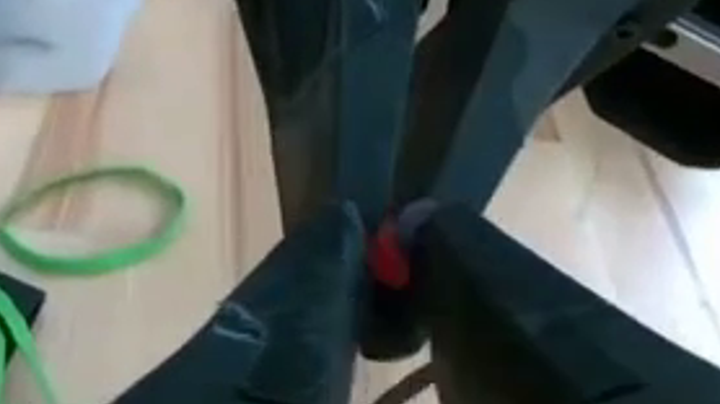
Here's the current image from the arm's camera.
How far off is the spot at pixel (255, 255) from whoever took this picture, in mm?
Around 325 mm.
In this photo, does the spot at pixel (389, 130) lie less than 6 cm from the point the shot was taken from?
no
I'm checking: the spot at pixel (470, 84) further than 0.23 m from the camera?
no
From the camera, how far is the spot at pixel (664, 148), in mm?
It's 194 mm away.
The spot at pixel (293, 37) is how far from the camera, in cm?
Somewhere near 13.4 cm.
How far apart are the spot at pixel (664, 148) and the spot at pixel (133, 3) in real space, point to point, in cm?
It comes to 20.8 cm.
